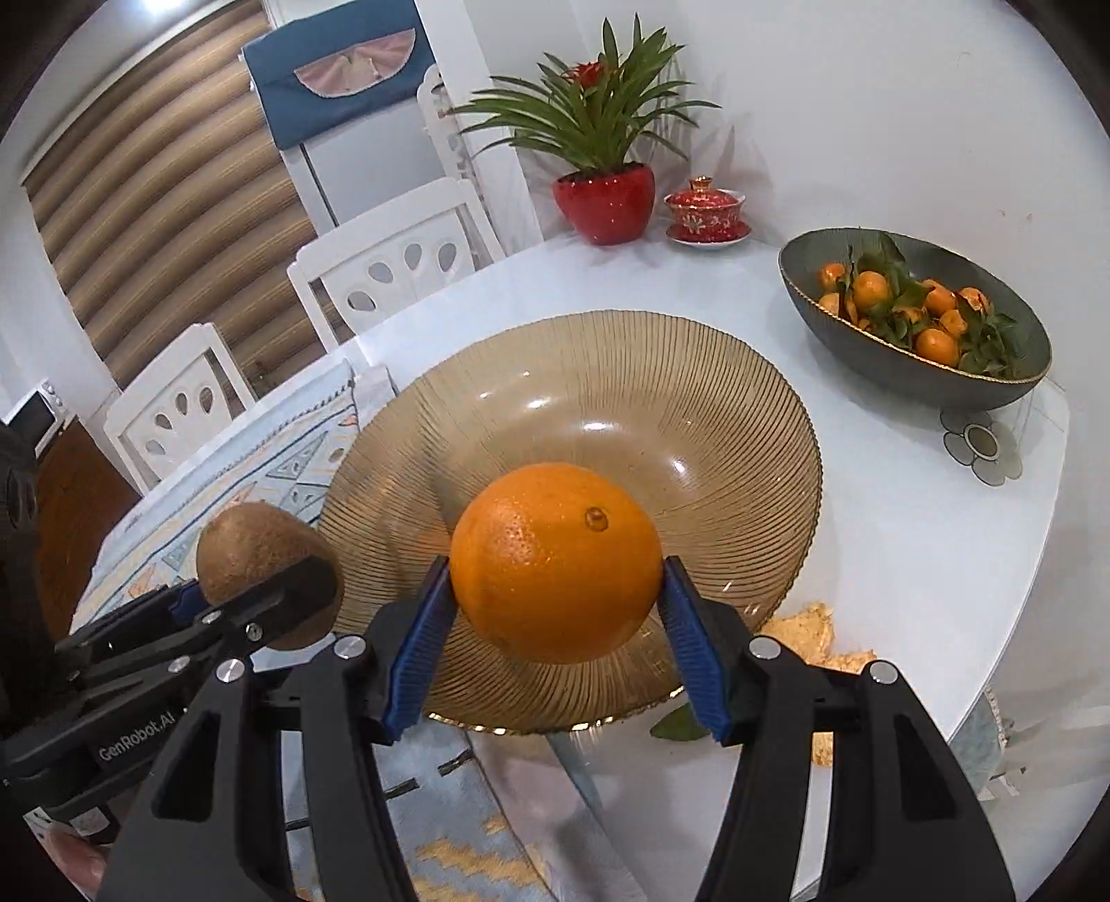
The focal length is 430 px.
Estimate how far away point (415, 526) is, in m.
0.270
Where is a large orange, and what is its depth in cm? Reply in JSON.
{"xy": [556, 558], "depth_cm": 9.6}
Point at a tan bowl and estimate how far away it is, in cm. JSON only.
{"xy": [664, 405], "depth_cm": 27.4}
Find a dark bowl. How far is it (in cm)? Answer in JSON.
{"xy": [907, 374], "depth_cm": 19.8}
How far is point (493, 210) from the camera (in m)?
0.791
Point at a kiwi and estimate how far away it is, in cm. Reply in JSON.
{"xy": [252, 540], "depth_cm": 11.3}
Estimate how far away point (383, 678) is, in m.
0.068
